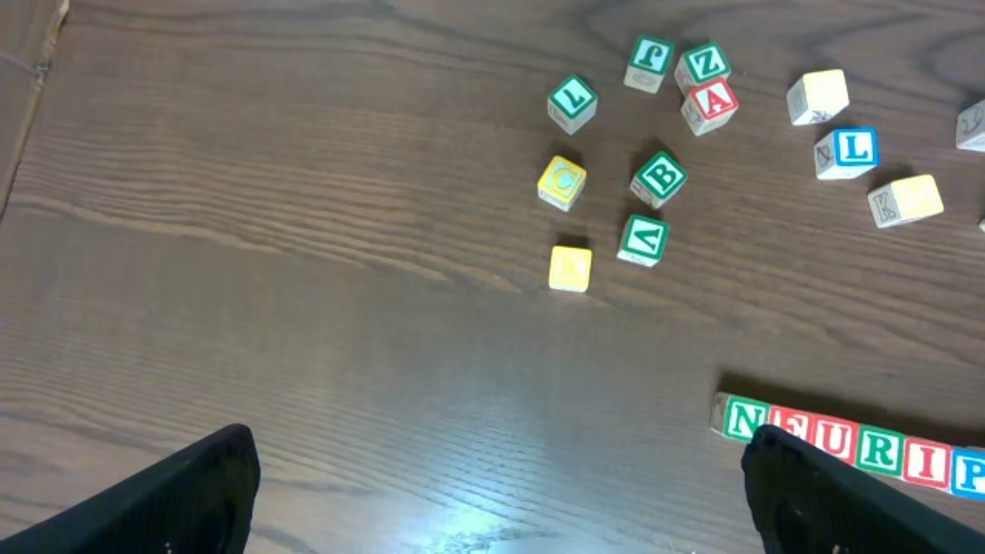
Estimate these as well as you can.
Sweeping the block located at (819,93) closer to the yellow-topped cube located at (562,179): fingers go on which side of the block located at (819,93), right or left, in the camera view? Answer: Right.
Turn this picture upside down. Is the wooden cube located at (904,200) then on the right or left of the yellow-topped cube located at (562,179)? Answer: Left.
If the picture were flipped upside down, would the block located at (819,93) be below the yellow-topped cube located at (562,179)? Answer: Yes.
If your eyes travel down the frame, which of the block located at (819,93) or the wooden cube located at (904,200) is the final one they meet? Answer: The wooden cube.
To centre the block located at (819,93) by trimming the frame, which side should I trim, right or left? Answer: Left.
